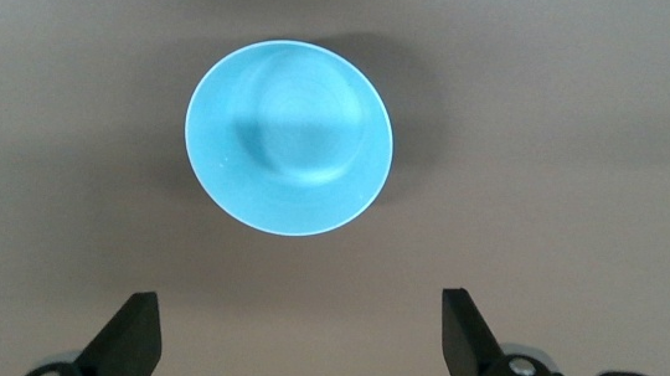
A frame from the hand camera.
Q: How far does the hand need to go straight ahead to be even with the blue bowl at (x=289, y=138)? Use mm. Format: JSON
A: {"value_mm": 164}
Q: Which way is the blue bowl at (x=289, y=138) from the fingertips, left or right, and how far? Use mm. Format: JSON Use signs: + is left.
A: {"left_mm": 17}
